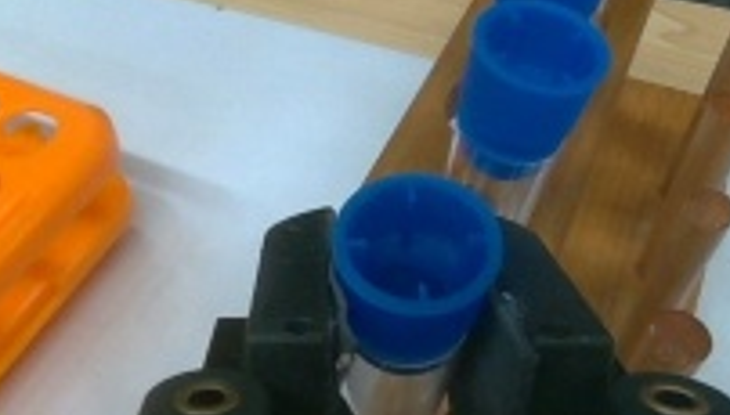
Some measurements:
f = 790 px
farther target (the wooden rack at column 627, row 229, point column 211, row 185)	Point column 211, row 185.
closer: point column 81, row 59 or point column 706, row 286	Point column 706, row 286.
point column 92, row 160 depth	0.198m.
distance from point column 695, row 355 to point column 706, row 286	0.104m.
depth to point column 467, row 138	0.086m.
